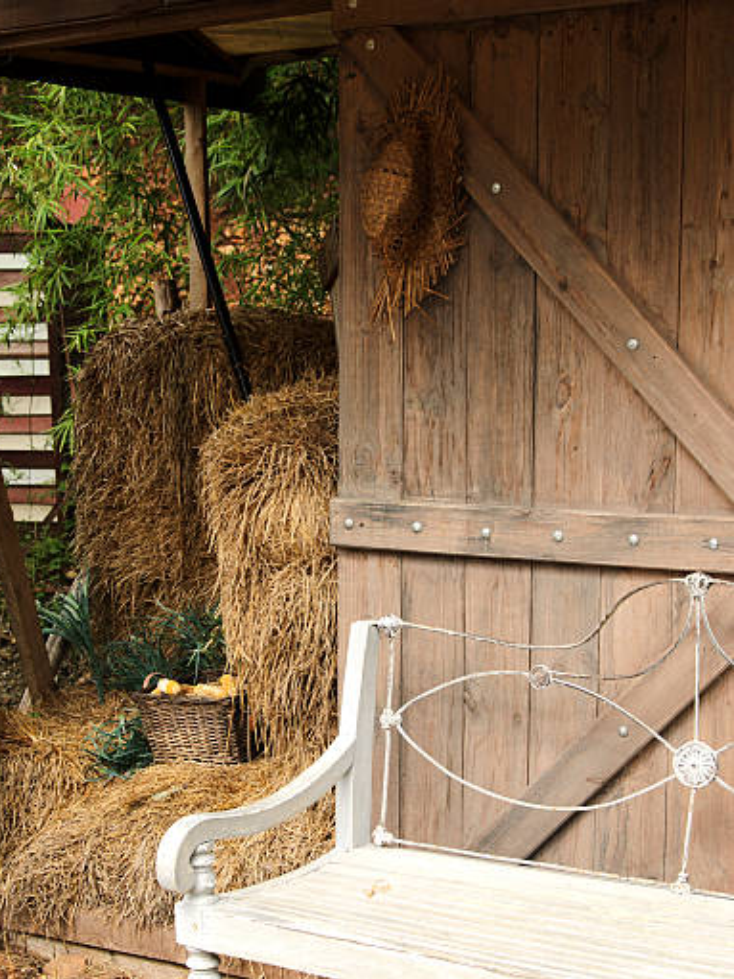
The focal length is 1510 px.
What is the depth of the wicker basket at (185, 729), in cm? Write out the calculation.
Edge pixels: (143, 728), (247, 731)
Actual size ≈ 33.0 cm
Size in pixels = √((247 − 143)² + (731 − 728)²) = 104 px
Depth = focal length × actual size / size in pixels = 1510 × 33.0 / 104 = 479.1 cm
